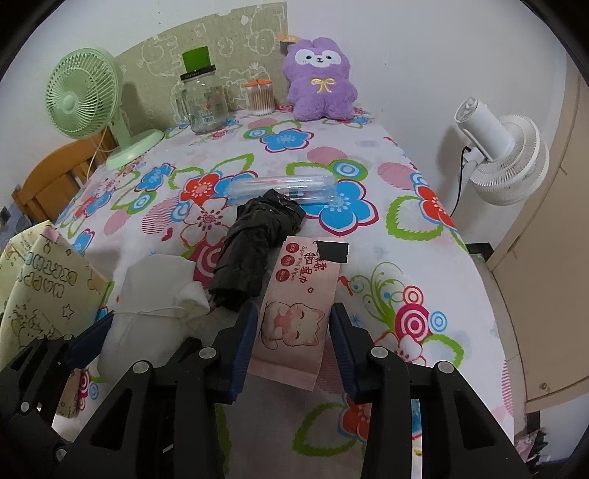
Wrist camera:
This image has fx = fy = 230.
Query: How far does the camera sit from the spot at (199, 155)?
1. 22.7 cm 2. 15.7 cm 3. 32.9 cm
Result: 3
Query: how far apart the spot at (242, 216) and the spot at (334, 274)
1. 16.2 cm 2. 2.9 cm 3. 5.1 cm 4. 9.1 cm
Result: 4
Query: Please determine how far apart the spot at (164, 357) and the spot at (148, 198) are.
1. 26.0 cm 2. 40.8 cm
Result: 1
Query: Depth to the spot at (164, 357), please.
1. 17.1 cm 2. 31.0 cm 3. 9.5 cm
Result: 3
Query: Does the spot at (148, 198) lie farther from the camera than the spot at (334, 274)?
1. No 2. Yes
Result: 2
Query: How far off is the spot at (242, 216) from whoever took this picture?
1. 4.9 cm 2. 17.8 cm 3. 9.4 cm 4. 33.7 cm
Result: 2
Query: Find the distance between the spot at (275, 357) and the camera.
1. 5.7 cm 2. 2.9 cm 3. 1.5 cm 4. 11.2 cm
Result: 4
